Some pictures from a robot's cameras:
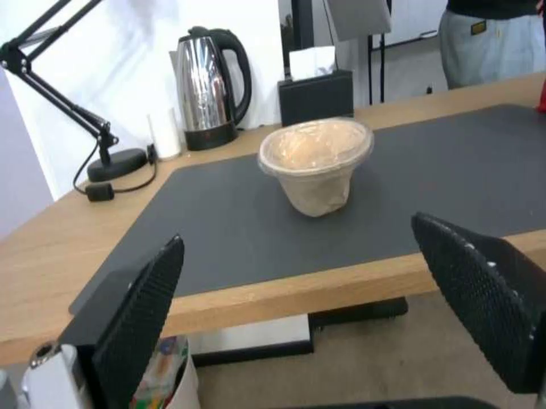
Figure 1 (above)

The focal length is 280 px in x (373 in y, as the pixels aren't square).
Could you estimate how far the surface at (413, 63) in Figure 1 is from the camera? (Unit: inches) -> Roughly 111.9 inches from the viewpoint.
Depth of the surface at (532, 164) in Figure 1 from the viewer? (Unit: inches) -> Around 15.3 inches.
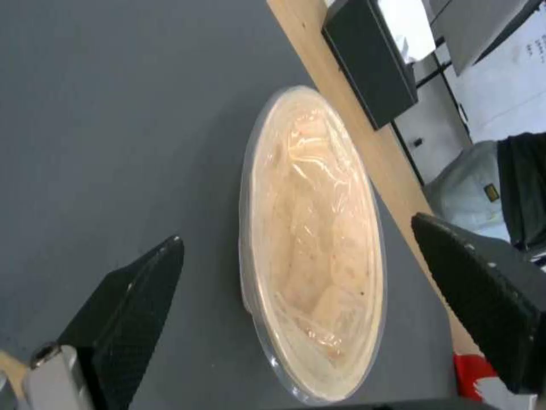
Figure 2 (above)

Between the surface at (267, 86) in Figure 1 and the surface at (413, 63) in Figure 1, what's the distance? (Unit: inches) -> I'd say 102.4 inches.
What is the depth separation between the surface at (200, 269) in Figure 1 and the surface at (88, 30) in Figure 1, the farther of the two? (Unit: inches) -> Just about 20.0 inches.
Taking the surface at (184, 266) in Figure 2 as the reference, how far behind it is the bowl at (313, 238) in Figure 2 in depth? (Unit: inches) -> 2.5 inches behind.
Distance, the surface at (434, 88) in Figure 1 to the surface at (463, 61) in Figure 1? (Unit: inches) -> About 76.8 inches.
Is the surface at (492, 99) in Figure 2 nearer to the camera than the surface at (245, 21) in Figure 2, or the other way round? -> The surface at (245, 21) in Figure 2.
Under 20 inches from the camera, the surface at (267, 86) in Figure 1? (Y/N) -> N
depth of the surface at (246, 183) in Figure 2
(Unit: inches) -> The depth is 6.7 inches.
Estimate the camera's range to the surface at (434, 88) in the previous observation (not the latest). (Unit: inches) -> It's about 112.6 inches away.
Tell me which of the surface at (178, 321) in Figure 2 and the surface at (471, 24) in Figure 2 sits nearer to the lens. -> Should be the surface at (178, 321) in Figure 2.
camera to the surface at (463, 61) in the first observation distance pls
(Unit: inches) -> It's 46.4 inches away.
